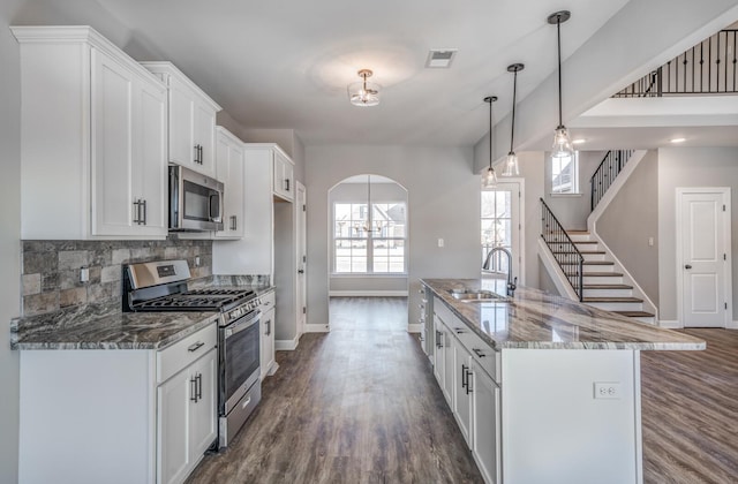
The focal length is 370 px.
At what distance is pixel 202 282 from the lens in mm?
3508

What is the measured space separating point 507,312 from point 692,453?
4.81 feet

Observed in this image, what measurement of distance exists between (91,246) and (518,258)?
650cm

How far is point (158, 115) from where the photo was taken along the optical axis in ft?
7.32

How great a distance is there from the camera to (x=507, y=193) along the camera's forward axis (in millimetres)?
7062

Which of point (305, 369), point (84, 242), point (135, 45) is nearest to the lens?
point (84, 242)

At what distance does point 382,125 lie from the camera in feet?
14.8

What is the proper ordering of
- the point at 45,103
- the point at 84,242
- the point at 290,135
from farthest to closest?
the point at 290,135, the point at 84,242, the point at 45,103

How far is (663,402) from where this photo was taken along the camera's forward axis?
304 centimetres

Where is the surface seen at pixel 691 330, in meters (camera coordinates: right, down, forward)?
(4.64, 1.27, 5.34)

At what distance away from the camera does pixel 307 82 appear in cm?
327

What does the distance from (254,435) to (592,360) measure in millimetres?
2208

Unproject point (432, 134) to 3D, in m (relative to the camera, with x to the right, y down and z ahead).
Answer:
(0.85, -1.43, 4.91)

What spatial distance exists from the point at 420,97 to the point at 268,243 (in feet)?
6.85

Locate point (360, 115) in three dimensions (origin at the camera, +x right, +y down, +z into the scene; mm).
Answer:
(-97, -1420, 4168)

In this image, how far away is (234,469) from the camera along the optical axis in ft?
7.30

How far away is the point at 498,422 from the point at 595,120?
12.1 ft

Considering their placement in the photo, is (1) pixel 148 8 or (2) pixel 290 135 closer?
(1) pixel 148 8

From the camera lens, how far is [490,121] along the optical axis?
412 centimetres

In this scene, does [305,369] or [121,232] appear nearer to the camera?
[121,232]

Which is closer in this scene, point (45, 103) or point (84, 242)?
point (45, 103)

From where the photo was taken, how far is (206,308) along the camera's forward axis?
7.82ft

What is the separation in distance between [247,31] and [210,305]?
184 centimetres
